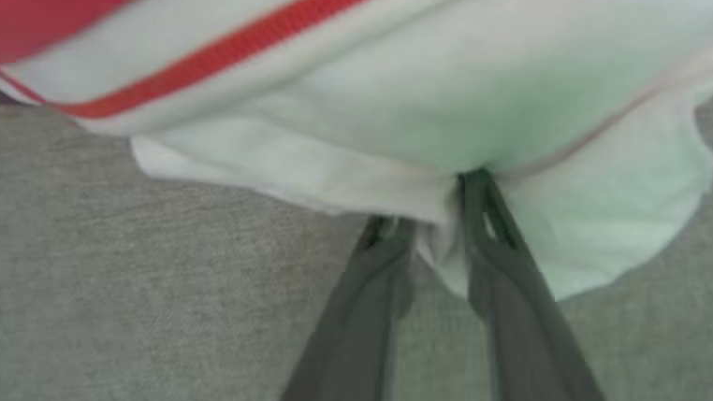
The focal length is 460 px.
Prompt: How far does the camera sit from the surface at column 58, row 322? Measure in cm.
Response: Looks like 11.8cm.

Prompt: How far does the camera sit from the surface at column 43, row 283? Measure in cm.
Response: Looks like 11.6cm.

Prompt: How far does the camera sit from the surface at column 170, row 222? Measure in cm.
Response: Looks like 11.2cm.

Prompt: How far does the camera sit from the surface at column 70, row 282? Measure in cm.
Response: Looks like 11.5cm.

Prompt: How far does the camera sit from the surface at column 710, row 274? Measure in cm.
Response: Looks like 10.5cm.

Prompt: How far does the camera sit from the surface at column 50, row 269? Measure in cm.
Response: Looks like 11.5cm.

